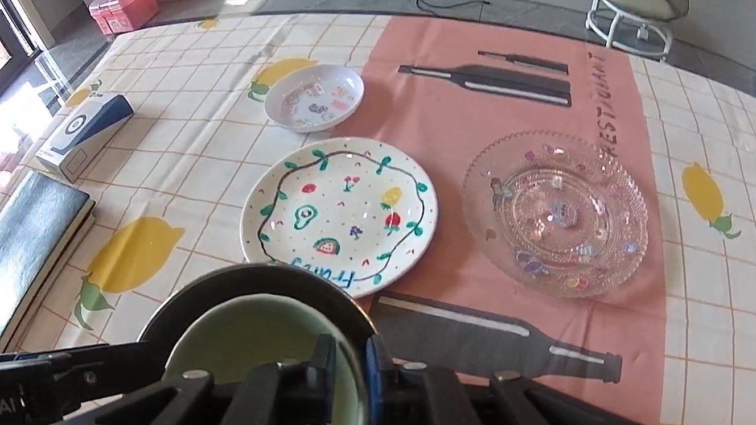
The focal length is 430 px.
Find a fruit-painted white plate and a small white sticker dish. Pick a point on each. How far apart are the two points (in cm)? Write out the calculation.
Fruit-painted white plate: pixel (340, 213), depth ≈ 31.4 cm
Small white sticker dish: pixel (314, 94), depth ≈ 40.1 cm
Gap in the image plane ≈ 12.8 cm
Depth gap = 40.1 − 31.4 = 8.7 cm
Distance = √(gap in the image plane² + depth gap²) = √(12.8² + 8.7²) = 15.5 cm
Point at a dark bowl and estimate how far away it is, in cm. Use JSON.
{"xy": [257, 276], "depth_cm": 17.1}
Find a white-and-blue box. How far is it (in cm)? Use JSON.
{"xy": [86, 128], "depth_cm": 40.2}
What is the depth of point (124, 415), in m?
0.07
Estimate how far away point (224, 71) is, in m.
0.46
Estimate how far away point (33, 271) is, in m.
0.31
